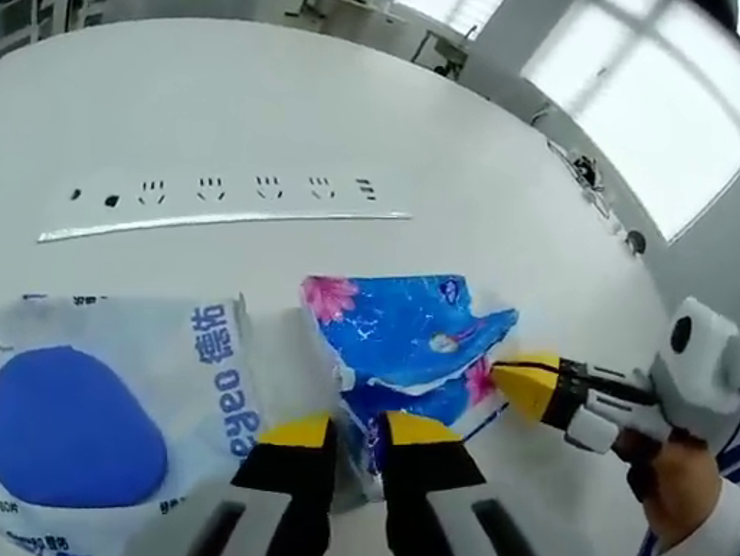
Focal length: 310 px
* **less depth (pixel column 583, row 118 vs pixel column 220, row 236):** Pixel column 220, row 236.
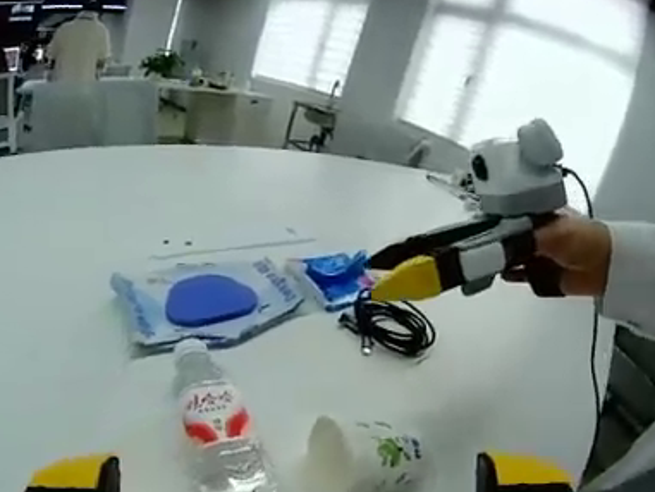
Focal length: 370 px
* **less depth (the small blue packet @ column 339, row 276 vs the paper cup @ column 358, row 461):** The paper cup.
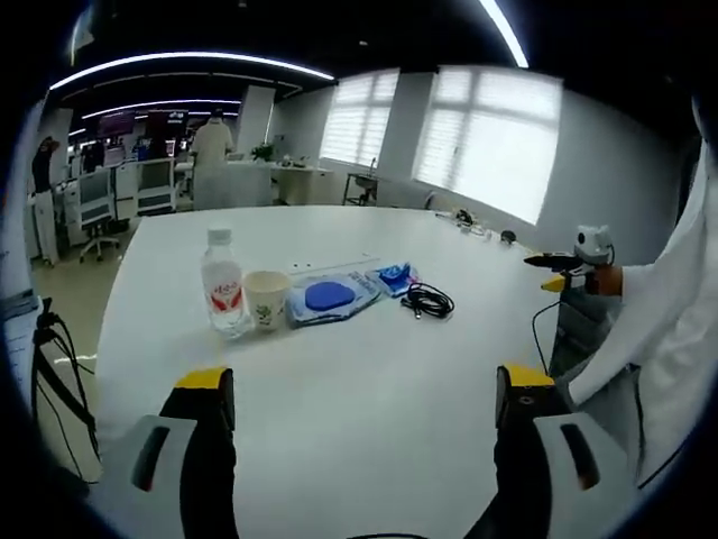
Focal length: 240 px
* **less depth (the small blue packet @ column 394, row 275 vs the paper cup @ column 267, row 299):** The paper cup.
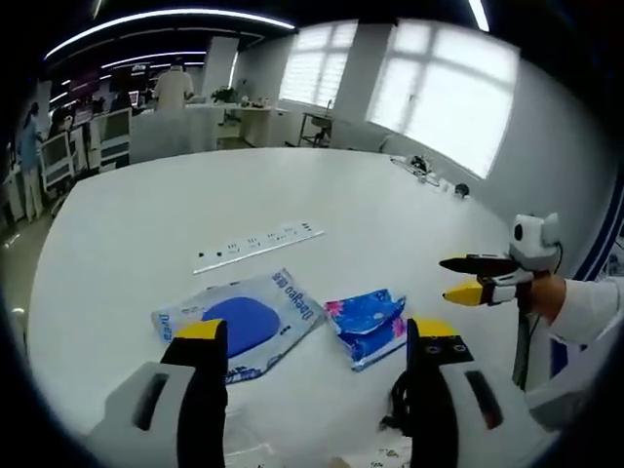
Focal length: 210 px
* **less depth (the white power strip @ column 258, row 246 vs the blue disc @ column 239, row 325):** The blue disc.
